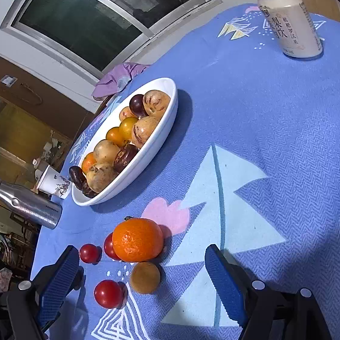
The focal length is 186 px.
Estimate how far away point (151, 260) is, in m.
0.17
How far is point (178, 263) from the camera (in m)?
0.15
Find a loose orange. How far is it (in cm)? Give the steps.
Location: (137, 240)
Edges: (112, 240), (163, 240)
Size in the image = 163 - 112 = 51 px
Real size ≈ 4.3 cm
Distance = focal length × real size / size in the image = 186 × 4.3 / 51 = 15.7 cm
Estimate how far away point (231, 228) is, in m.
0.12
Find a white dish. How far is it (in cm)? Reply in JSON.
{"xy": [162, 137], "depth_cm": 20.3}
